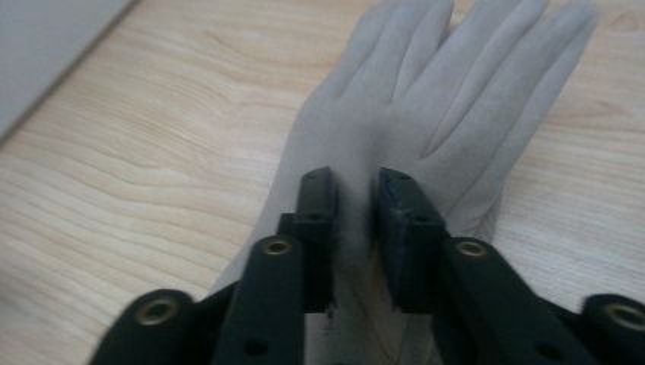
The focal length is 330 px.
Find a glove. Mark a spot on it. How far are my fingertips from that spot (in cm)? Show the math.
Where the fingertips would meet: at (348, 201), depth ≈ 11.2 cm
Glove: at (431, 102), depth ≈ 13.6 cm
Ahead = object depth − fingertip depth = 13.6 − 11.2 = 2.4 cm
Right of the fingertips ≈ 3.6 cm
Down from the fingertips ≈ -3.9 cm
Straight-line distance = √(ahead² + right² + down²) = √(2.4² + 3.6² + (-3.9)²) = 5.8 cm
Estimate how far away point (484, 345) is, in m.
0.05
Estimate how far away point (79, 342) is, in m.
0.13
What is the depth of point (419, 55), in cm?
15.5
